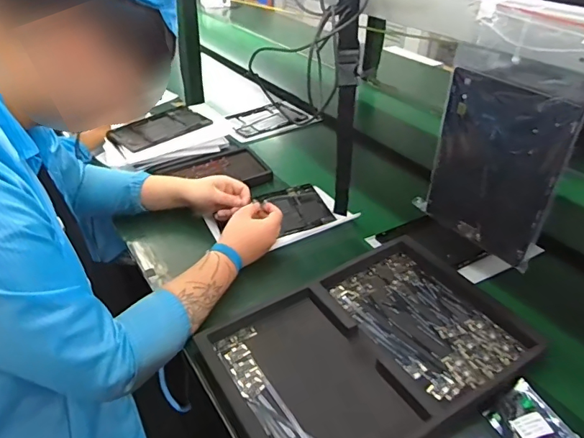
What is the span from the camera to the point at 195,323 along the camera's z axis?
27.53 inches

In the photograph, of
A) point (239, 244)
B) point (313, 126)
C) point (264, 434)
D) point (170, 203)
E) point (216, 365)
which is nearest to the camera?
point (264, 434)

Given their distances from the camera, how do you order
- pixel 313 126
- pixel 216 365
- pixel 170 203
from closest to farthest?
pixel 216 365
pixel 170 203
pixel 313 126

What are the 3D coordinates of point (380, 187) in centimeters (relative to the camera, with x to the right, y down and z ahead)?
(22.5, -8.0, 118.5)

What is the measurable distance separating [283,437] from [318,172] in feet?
2.484

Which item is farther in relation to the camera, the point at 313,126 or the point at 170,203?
the point at 313,126

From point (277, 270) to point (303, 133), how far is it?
554 millimetres

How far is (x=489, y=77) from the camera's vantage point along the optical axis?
53.9 cm

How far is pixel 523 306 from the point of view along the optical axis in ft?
2.504

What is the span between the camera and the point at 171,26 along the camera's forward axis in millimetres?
632

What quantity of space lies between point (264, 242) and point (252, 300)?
4.35 inches

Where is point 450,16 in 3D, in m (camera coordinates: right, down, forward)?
(0.200, -0.256, 0.594)

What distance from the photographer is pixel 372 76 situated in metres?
1.662

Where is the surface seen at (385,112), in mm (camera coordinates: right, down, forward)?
(304, -349, 1531)

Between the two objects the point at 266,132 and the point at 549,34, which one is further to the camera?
the point at 266,132

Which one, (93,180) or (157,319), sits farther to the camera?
(93,180)

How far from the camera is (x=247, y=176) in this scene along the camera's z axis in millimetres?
1085

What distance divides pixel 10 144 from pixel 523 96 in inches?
23.49

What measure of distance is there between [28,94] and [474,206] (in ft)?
2.068

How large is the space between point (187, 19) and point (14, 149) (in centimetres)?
76.4

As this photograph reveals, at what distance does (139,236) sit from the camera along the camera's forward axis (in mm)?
938

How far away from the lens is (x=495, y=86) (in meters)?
0.540

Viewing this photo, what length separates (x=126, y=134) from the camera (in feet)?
3.758
